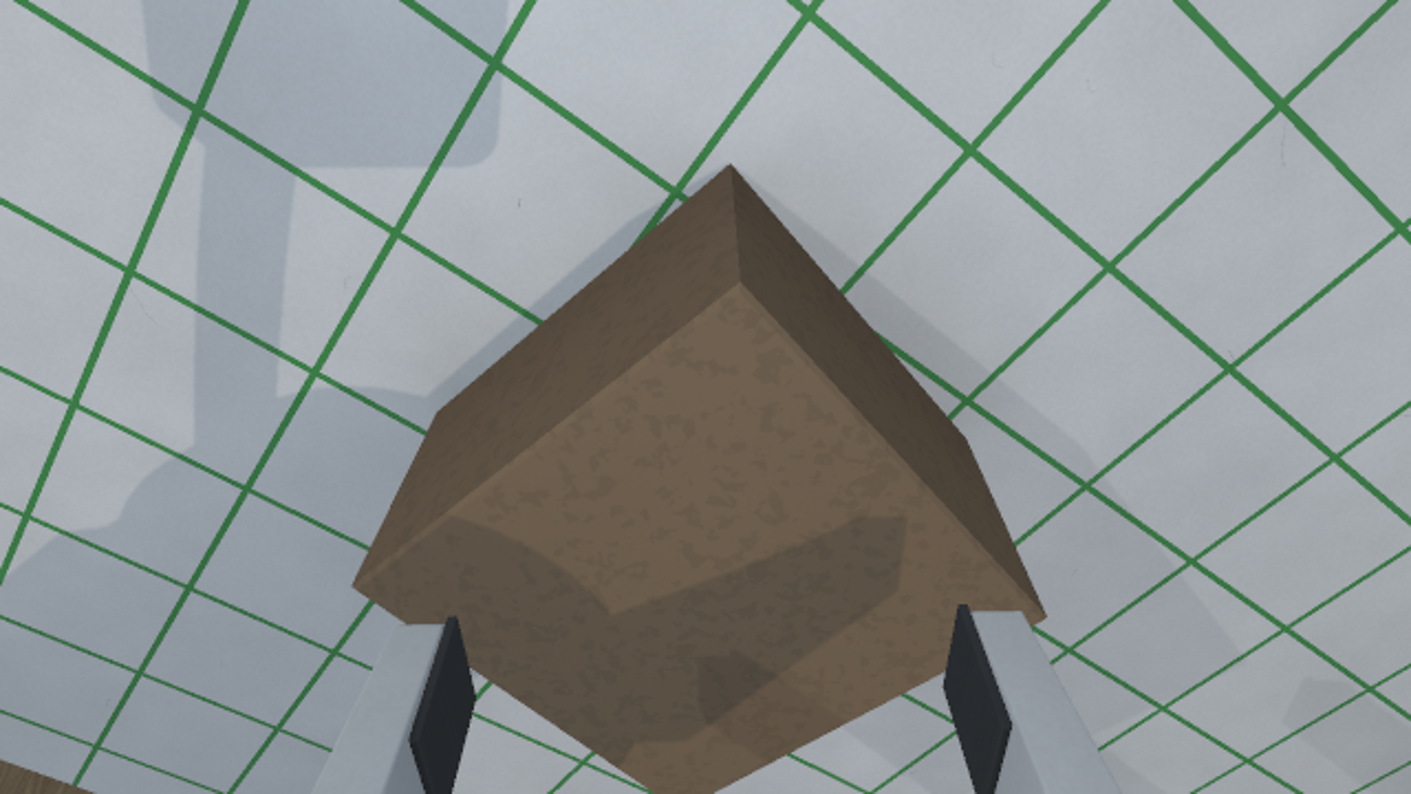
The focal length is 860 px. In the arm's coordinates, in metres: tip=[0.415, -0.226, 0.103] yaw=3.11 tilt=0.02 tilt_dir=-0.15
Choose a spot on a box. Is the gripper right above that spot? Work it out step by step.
Box: pixel (697, 510)
Spot straight below the gripper: (708, 529)
Offset right in the picture ≈ -0.001 m
Offset up in the picture ≈ 0.004 m
Picture right, in the arm's axes = (cos(yaw), sin(yaw)) = (cos(3.11), sin(3.11)) = (-1.000, 0.032)
Picture up, in the arm's axes = (-sin(yaw), cos(yaw)) = (-0.032, -1.000)
Move = offset right * picture right + offset up * picture up = -0.001 * (-1.000, 0.032) + 0.004 * (-0.032, -1.000) = (0.001, -0.004) m
Goal = tip + move = (0.415, -0.226) + (0.001, -0.004) = (0.416, -0.230) m
Length of the move = sqrt(0.001^2 + (-0.004)^2) = 0.004 m
Lined up (within 0.02 m)? 0.004 < 0.02, so yes
